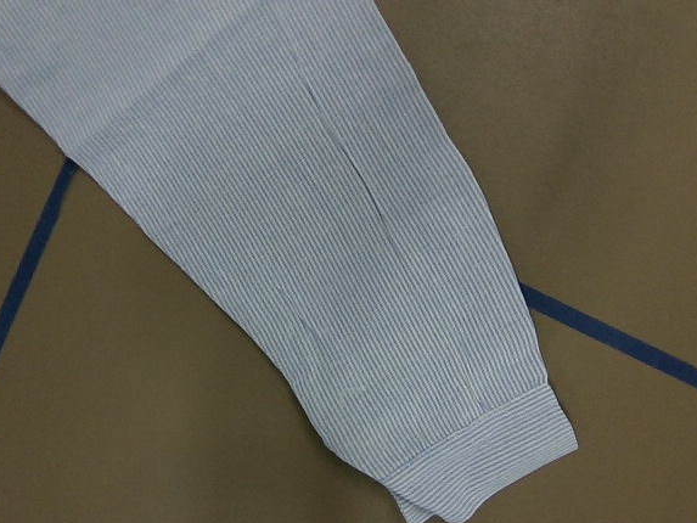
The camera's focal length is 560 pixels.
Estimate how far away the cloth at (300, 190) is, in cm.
30.0
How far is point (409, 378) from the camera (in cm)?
30.9
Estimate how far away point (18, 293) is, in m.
0.32
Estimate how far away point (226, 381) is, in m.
0.32
